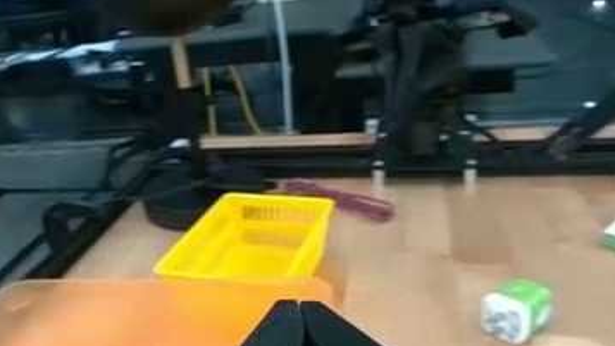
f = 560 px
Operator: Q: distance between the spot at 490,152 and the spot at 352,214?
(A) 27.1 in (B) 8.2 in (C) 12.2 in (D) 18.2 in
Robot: (B) 8.2 in
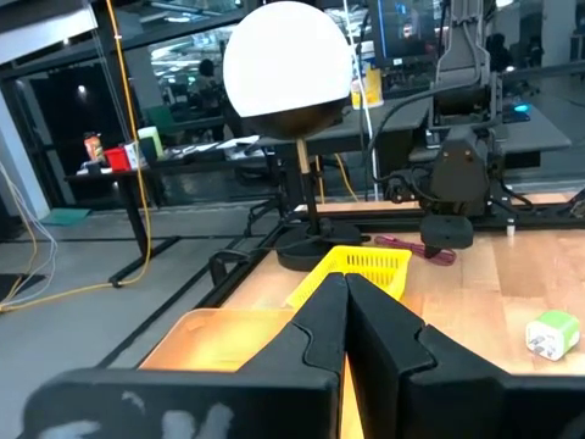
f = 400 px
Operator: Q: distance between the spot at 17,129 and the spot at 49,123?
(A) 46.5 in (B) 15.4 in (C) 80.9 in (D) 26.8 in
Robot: (B) 15.4 in
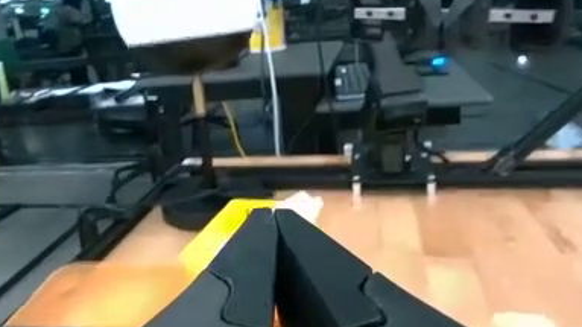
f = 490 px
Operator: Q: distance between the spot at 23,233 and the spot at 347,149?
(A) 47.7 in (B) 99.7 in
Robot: (B) 99.7 in
